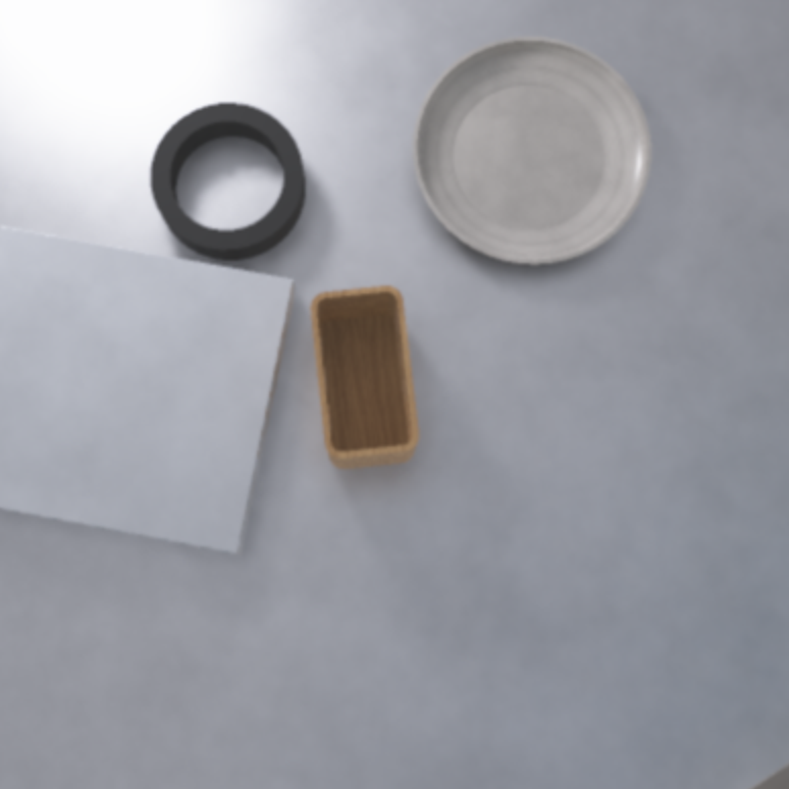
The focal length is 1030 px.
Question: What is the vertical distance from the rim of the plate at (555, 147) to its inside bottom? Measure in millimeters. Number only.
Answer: 14

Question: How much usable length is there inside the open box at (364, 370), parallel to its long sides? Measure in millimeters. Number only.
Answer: 97

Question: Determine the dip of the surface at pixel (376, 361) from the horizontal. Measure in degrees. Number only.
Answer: 0

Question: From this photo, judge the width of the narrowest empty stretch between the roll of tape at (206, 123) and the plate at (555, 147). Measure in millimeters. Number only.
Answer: 74

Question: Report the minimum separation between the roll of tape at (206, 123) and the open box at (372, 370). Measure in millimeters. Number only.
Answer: 60

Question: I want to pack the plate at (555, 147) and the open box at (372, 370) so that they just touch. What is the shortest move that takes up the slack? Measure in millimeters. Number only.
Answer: 64

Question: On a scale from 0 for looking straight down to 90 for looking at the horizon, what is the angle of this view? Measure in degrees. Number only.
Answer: 11

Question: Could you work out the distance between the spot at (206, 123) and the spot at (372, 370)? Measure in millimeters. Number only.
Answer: 200

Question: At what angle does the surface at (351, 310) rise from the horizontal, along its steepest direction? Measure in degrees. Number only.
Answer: 88

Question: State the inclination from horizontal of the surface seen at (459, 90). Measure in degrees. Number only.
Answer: 24

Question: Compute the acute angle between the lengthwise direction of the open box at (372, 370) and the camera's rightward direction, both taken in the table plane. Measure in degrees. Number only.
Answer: 83

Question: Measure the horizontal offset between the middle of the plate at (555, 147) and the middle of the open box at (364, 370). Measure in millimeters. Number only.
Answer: 199

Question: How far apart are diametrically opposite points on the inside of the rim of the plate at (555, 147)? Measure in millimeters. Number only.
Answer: 157

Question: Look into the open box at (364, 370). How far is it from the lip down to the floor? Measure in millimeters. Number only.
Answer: 55

